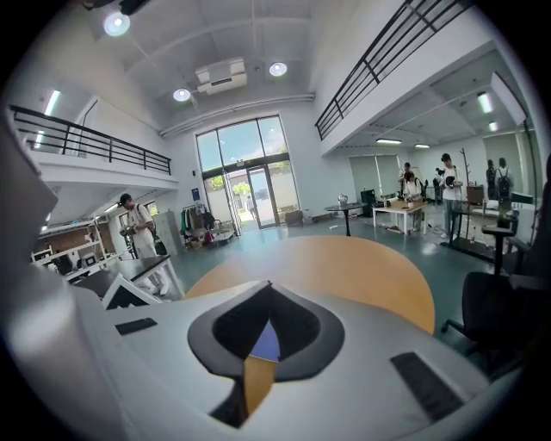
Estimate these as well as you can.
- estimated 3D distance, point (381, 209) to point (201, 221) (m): 4.79
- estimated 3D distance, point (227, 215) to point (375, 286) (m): 4.47
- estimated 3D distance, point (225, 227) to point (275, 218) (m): 1.73
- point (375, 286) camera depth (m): 0.29
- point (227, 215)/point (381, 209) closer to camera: point (381, 209)
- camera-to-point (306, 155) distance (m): 3.99
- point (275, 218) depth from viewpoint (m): 4.48
